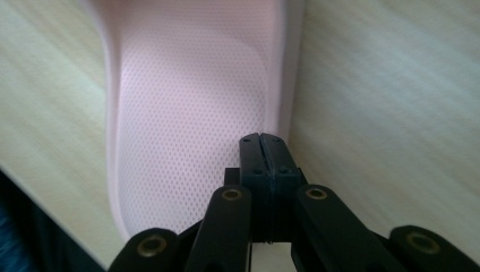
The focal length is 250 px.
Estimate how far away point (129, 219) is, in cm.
13.0
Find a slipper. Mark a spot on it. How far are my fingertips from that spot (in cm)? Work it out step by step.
Where the fingertips would meet: at (259, 150), depth ~ 11.2 cm
Slipper: at (200, 54), depth ~ 12.5 cm
Ahead = object depth - fingertip depth = 12.5 - 11.2 = 1.3 cm
Right of the fingertips ~ -2.8 cm
Down from the fingertips ~ -4.7 cm
Straight-line distance = sqrt(ahead**2 + right**2 + down**2) = sqrt(1.3**2 + (-2.8)**2 + (-4.7)**2) = 5.6 cm
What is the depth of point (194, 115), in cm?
12.7
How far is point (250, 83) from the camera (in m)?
0.121
